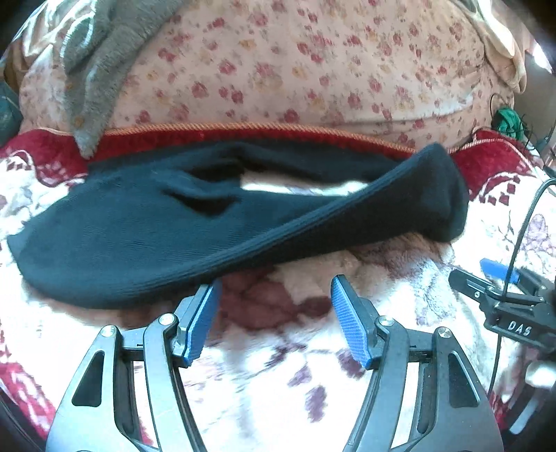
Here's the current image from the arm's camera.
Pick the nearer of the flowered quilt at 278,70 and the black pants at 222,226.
the black pants

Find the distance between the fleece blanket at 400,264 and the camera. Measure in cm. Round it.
15 centimeters

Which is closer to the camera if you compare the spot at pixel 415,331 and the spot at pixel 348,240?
the spot at pixel 415,331

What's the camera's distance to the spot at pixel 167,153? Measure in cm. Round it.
28 centimeters

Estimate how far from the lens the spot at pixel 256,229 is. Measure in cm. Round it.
16 centimeters

